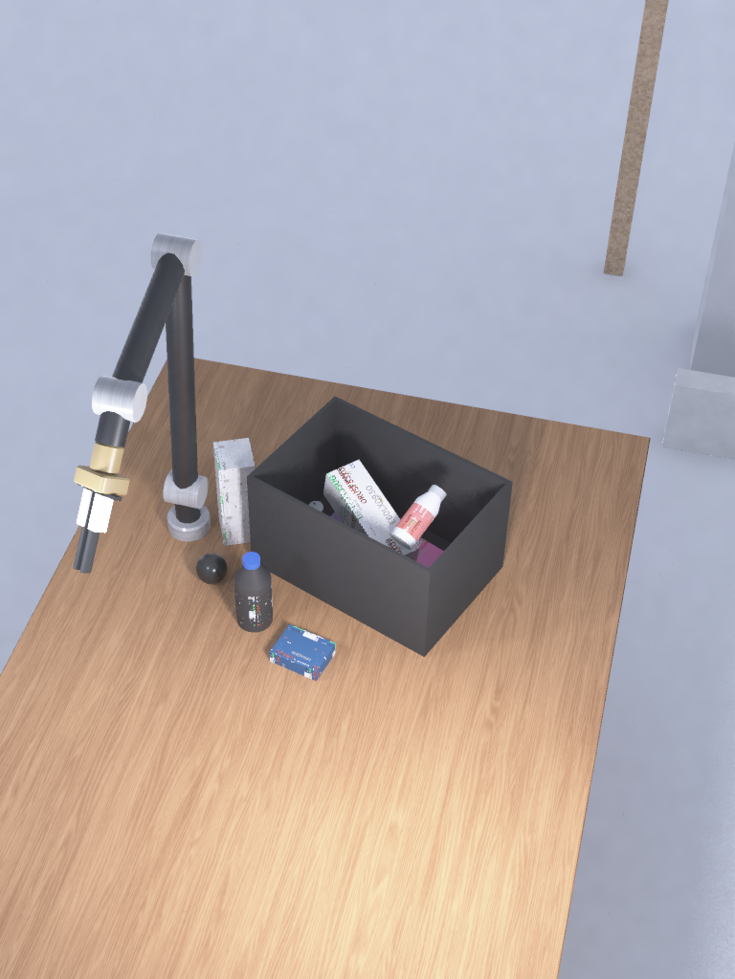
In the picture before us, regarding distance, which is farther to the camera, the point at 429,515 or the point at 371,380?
the point at 371,380

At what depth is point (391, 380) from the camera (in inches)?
165.31

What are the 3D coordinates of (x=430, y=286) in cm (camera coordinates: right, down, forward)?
(18.4, -59.7, 450.0)

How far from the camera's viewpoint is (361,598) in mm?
2663

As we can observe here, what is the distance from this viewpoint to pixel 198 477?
277.5 cm

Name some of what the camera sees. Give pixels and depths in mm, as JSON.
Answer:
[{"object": "box", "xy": [302, 652], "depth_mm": 2622}]

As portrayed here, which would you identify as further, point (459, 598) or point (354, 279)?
point (354, 279)

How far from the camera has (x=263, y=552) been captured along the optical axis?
2762mm

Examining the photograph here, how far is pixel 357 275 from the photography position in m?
4.531

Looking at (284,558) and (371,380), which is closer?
(284,558)

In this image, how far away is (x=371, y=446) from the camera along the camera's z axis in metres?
2.815

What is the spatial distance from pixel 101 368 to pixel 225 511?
1569mm

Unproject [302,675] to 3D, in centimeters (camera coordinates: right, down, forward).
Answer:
(-11.1, 31.9, 262.2)

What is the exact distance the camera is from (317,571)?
2.695 m

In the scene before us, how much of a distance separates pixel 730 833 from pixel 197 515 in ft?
4.327

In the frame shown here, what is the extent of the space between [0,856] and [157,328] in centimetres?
85.2

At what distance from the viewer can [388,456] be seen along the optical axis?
2803 mm

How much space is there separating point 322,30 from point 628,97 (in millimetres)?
1144
